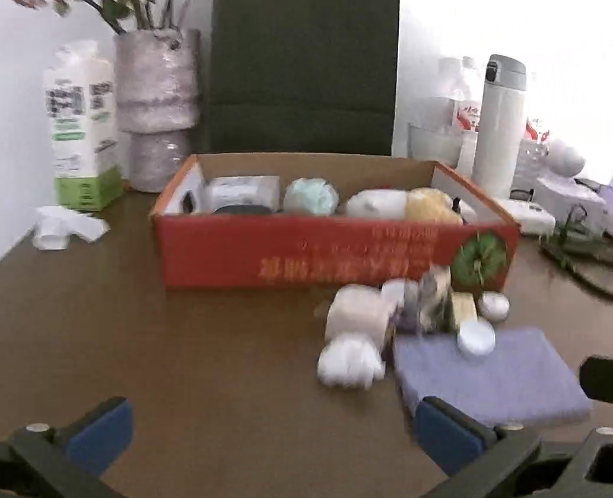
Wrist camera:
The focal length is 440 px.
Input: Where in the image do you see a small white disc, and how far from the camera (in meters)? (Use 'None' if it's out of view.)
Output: <495, 305>, 0.368 m
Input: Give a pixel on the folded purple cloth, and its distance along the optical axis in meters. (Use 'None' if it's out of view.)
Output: <488, 376>, 0.290 m
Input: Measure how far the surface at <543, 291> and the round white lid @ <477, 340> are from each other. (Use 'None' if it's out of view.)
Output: 0.162 m
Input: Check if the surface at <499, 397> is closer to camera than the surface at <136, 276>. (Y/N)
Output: Y
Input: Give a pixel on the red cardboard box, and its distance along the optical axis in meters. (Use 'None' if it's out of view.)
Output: <333, 257>, 0.377 m
